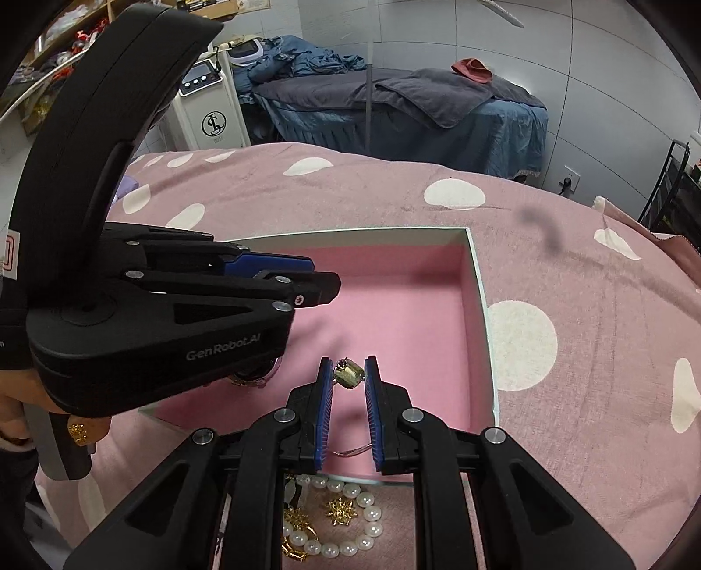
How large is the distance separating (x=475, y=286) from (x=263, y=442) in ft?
0.432

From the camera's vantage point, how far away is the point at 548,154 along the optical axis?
823 millimetres

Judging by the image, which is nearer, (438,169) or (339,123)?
(438,169)

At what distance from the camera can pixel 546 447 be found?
0.108 metres

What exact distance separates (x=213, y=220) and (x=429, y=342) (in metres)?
0.289

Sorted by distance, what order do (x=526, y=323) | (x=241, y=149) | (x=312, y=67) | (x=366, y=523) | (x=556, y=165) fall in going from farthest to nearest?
(x=312, y=67)
(x=556, y=165)
(x=241, y=149)
(x=526, y=323)
(x=366, y=523)

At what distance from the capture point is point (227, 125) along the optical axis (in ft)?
3.529

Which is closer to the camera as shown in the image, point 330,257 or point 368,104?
point 330,257

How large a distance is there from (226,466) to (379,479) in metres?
0.094

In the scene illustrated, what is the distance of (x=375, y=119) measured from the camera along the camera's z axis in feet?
2.157

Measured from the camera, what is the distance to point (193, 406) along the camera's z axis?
0.536 feet

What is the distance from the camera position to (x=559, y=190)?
2.857ft

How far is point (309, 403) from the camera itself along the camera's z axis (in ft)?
0.292

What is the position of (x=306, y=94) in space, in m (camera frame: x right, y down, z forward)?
(-0.193, -0.892, 0.942)

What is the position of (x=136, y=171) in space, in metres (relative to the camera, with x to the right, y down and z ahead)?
(-0.625, -0.361, 0.534)

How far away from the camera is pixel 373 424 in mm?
80

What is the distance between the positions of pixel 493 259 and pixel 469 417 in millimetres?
129

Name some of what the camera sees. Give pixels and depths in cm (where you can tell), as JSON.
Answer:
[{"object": "pink spotted cloth", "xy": [591, 307]}, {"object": "pearl bracelet", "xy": [373, 514]}, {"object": "small gold charm", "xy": [341, 511], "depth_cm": 11.3}]
